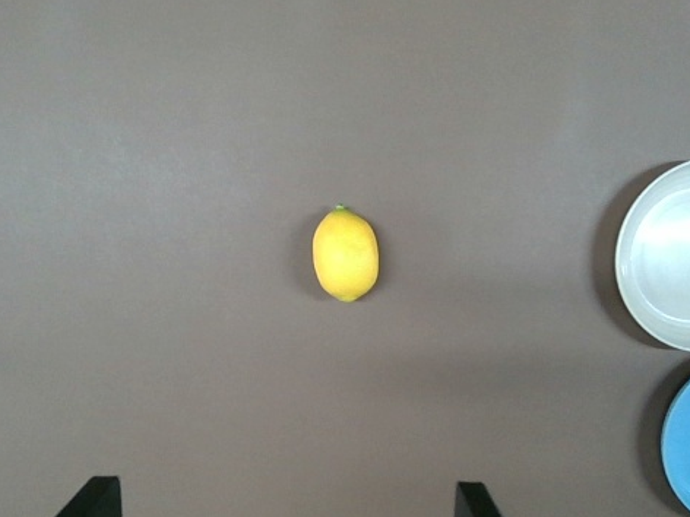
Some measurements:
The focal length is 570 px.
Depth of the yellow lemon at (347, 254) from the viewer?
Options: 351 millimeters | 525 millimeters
525 millimeters
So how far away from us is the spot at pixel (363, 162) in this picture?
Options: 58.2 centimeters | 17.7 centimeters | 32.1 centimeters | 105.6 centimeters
58.2 centimeters
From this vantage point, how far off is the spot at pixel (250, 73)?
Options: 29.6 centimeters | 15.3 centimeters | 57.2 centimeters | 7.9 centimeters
57.2 centimeters
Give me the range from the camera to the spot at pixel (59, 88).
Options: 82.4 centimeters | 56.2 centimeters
56.2 centimeters
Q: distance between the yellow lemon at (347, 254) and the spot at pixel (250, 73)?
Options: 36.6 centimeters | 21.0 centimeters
21.0 centimeters
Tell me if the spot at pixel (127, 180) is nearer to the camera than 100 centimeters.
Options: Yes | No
Yes
